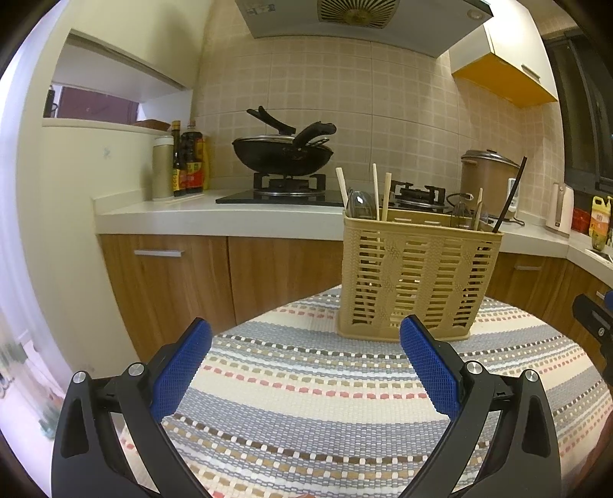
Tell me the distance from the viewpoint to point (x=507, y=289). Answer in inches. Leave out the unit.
19.0
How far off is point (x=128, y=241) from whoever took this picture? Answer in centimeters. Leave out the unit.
45.3
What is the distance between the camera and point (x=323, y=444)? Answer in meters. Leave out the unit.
0.143
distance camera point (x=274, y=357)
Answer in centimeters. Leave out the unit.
24.3
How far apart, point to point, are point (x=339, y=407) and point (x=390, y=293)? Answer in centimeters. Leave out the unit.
12.9
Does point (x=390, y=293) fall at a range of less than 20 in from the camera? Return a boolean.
true
